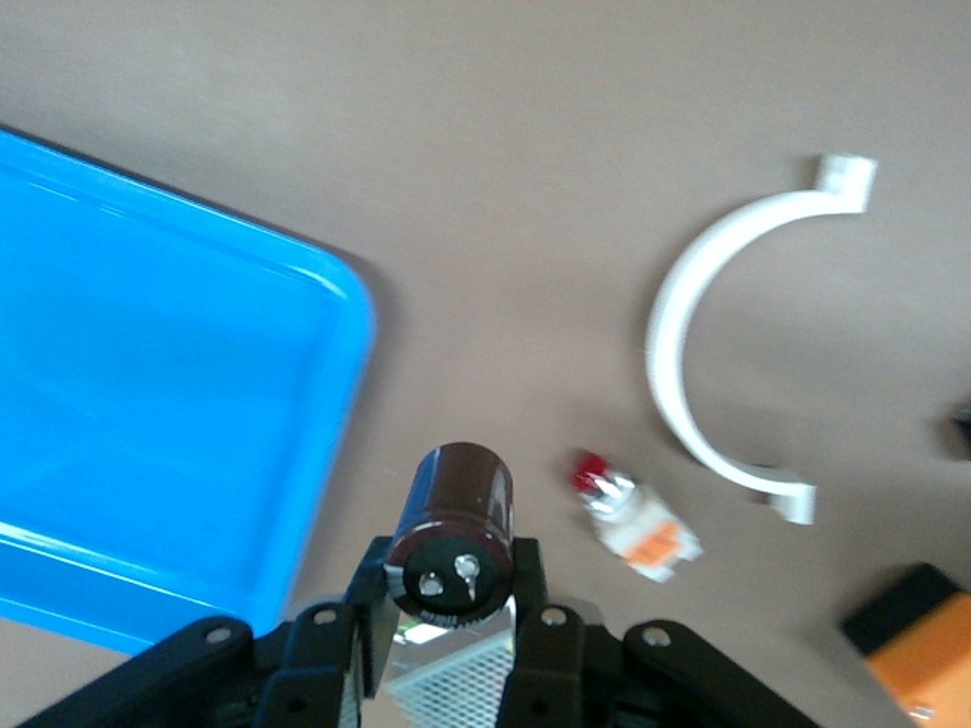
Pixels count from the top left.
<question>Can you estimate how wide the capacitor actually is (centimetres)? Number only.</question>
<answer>2.8</answer>
